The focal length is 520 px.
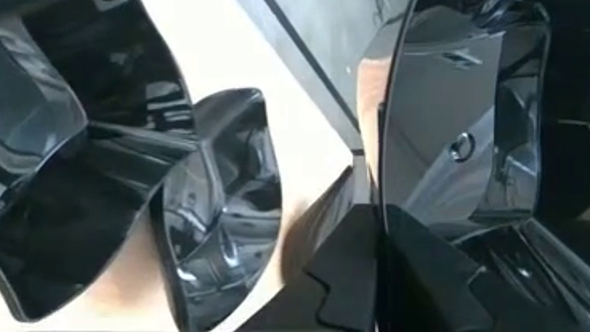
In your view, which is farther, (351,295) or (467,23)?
(467,23)

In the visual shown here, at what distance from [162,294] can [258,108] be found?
0.299 ft

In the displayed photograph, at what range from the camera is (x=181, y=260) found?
0.641 feet

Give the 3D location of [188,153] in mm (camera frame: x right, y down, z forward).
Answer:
(-38, -5, 191)

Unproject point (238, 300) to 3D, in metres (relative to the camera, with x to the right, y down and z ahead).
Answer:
(-0.023, 0.056, 0.222)

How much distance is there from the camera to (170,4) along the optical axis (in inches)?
9.12

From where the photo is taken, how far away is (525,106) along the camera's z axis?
0.459ft

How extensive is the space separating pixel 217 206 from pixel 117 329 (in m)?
0.060

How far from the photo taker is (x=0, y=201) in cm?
12.9

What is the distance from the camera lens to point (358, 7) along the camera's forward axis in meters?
3.779

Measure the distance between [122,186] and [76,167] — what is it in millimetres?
15

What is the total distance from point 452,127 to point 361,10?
3.921 m

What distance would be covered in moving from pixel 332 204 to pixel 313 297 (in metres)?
0.292

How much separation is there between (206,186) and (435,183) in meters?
0.108

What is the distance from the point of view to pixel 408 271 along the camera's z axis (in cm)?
7.8

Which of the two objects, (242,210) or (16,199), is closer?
(16,199)

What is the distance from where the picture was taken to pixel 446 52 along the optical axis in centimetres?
12.9

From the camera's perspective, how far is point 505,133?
14.0 cm

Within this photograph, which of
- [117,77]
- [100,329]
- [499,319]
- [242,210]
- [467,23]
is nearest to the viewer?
[499,319]

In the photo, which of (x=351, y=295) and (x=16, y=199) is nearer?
(x=351, y=295)

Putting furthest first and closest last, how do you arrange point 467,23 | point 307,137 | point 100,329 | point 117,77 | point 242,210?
point 307,137, point 242,210, point 100,329, point 117,77, point 467,23

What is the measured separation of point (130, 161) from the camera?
0.168m

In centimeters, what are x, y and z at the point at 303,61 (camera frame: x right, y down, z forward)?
(5.3, -58.2, 288.1)
